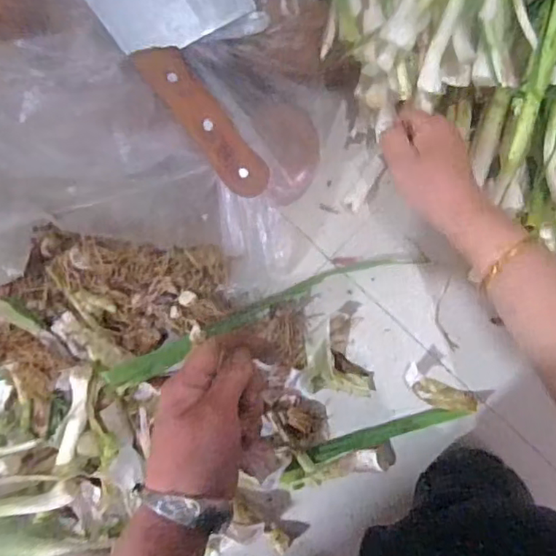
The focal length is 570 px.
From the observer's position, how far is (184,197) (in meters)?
0.489

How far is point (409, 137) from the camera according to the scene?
42.1cm

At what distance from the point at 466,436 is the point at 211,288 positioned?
0.306 m

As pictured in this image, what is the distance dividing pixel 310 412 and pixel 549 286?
32.6 cm

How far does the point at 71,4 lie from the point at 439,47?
0.257 m

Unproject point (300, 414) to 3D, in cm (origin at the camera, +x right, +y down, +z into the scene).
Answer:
(2.9, 13.8, 59.8)

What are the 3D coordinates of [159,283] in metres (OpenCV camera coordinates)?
(-0.104, 0.002, 0.567)

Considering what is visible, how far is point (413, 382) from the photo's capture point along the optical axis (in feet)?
1.844

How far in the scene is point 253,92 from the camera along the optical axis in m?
0.453

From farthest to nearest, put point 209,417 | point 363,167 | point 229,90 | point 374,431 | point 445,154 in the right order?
1. point 374,431
2. point 363,167
3. point 229,90
4. point 445,154
5. point 209,417

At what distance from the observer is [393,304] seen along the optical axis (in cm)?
56.8

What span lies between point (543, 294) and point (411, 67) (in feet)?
0.693

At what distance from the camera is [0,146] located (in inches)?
14.26

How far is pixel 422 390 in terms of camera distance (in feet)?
1.885

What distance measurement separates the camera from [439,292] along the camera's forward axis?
21.92 inches

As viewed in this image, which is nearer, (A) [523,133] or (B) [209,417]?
(B) [209,417]

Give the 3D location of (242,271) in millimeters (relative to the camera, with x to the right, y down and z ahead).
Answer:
(-28, -8, 551)

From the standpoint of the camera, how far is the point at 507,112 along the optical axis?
1.461 ft

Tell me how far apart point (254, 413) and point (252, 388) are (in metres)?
0.018

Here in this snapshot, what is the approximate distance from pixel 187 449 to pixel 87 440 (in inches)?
11.05

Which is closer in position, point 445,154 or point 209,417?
point 209,417

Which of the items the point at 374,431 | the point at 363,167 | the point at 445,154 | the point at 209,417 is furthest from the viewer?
the point at 374,431
